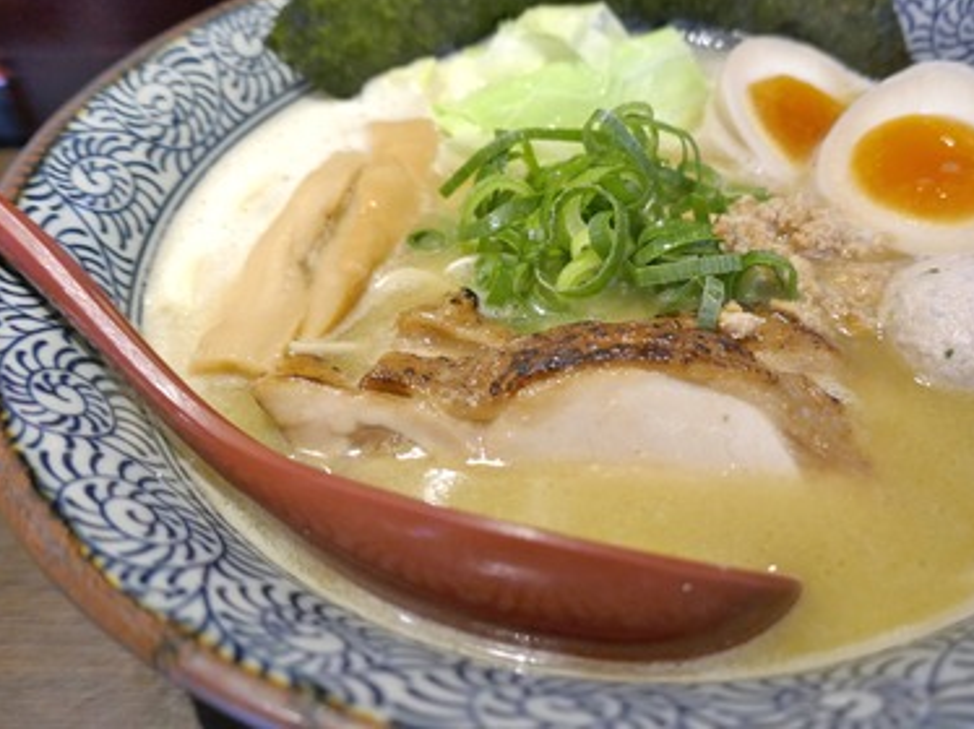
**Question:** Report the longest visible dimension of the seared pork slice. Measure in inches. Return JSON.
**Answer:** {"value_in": 3.8}

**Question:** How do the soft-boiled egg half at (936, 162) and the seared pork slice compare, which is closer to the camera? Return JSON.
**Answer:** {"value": "seared pork slice"}

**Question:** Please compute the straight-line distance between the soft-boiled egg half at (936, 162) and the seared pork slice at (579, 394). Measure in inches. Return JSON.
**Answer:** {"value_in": 4.1}

